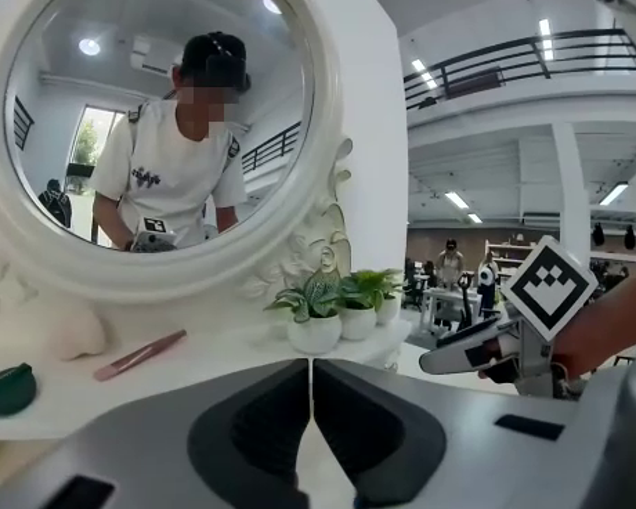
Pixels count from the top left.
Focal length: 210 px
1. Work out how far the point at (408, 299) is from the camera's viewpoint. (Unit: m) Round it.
Maybe 4.71 metres.
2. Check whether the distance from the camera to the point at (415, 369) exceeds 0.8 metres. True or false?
False.
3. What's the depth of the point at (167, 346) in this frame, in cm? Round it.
18 centimetres or so.
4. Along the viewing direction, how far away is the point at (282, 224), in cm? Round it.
I'd estimate 28 centimetres.
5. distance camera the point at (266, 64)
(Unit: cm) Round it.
Around 28 centimetres.
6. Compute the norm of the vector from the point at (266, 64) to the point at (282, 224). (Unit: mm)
approx 286 millimetres
